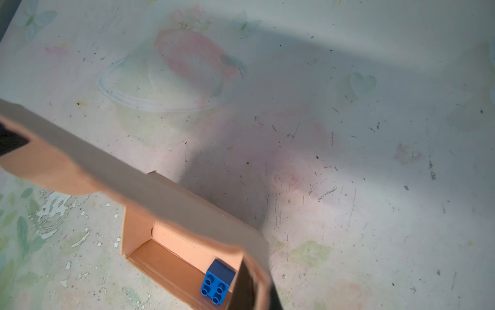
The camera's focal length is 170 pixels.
### I'm wondering whether the small blue cube is less wide than 2.3 inches.
yes

### distance camera the small blue cube
Answer in inches. No need to be exact.
approximately 8 inches

